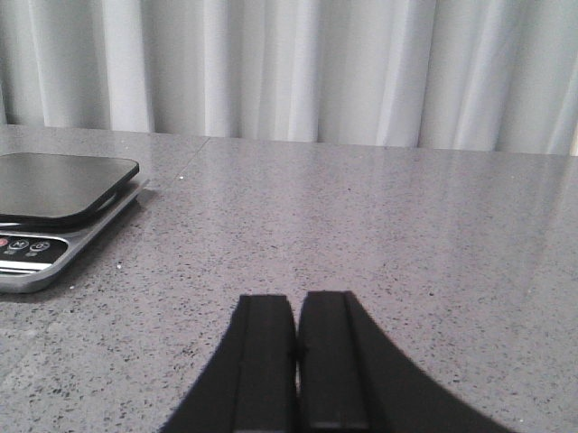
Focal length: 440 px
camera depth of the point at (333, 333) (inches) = 3.5
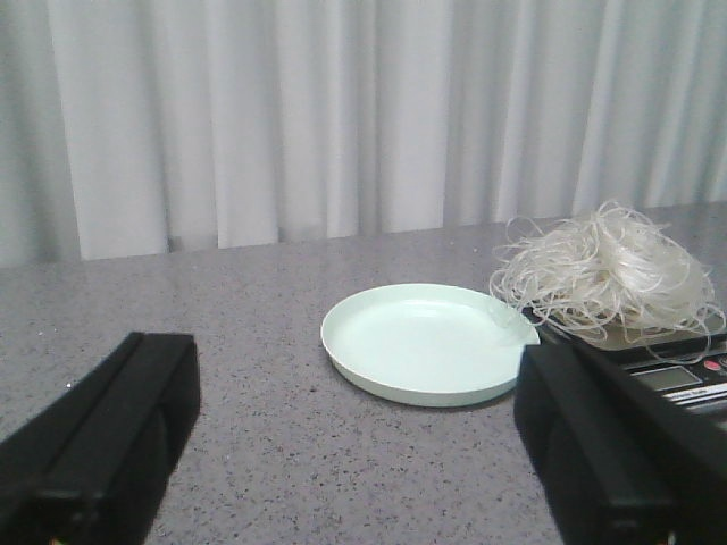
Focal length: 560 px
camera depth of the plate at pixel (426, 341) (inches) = 19.6
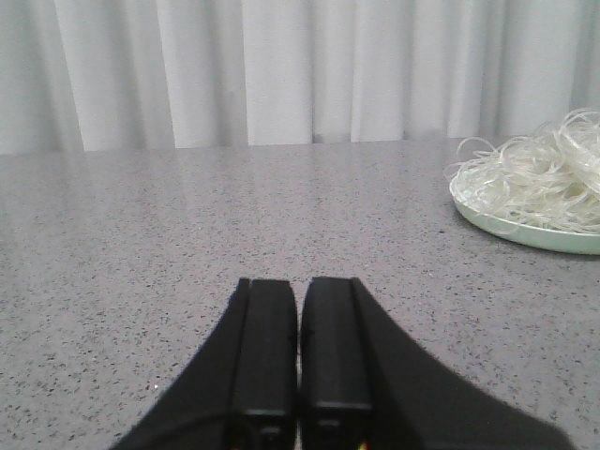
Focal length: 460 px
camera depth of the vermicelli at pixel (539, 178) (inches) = 13.7
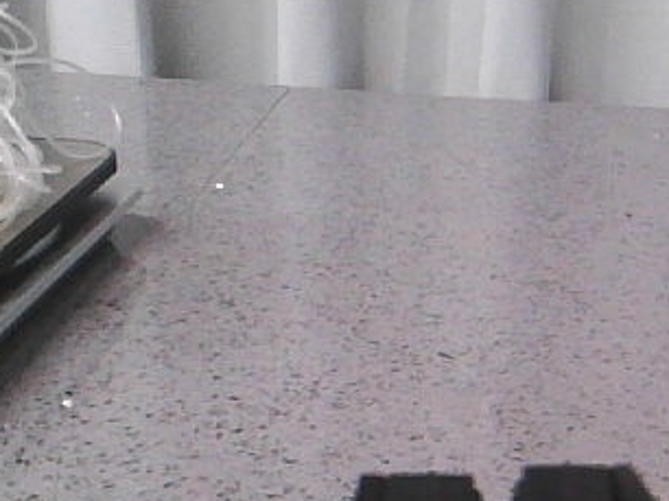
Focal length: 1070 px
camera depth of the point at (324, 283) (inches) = 16.5
